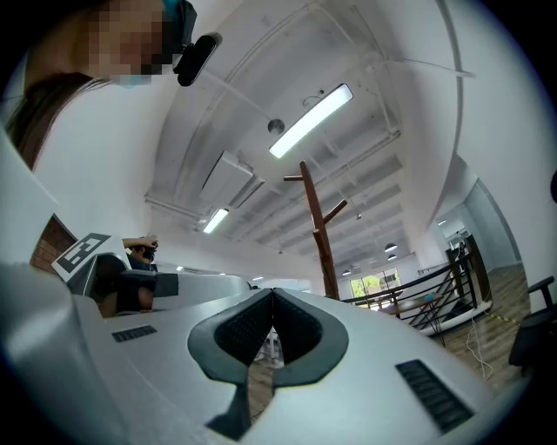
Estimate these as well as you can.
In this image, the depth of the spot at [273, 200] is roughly 3.0 meters.
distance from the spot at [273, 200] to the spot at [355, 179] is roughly 1.9 meters
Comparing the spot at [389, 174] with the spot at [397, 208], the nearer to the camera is the spot at [389, 174].
